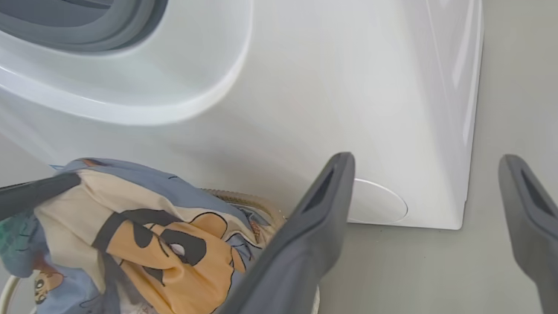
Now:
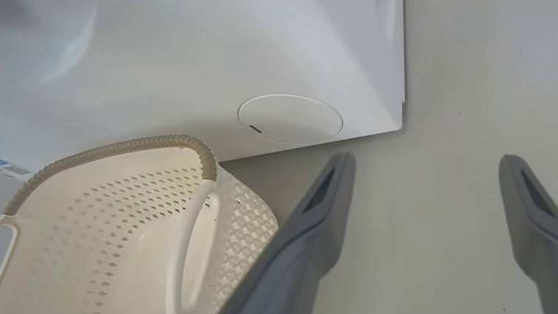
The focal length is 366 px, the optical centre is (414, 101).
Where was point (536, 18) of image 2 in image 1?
out of view
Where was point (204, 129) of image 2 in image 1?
[278, 190]
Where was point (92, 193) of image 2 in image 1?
hidden
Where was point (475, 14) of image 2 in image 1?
[546, 126]
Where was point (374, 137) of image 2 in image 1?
[433, 229]
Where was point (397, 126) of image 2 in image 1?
[458, 224]
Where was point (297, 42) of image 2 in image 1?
[397, 144]
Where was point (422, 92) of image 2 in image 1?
[485, 194]
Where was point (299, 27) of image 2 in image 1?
[405, 134]
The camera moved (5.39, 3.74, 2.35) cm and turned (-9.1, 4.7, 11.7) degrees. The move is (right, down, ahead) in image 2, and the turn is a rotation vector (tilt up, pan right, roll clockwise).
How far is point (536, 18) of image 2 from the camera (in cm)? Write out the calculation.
Match in image 1: out of view, so can't triangulate
Depth ≈ 45.6 cm
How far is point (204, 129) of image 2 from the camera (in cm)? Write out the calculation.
Match in image 1: (278, 190)
Lens distortion: small
Corrected for the turn = (278, 190) rotated by (9.1, -4.7, -11.7) degrees = (263, 161)
Parallax in x = 263 - 204 = 59 px
Pixels from centre = 263 - 414 = -151 px
Depth = (focal length * move right - pixels from centre * move ahead) / parallax = (366 * 5.39 - (-151) * 2.35) / 59 = (1972.74 - (-354.85)) / 59 = 2327.59 / 59 = 39.5 cm
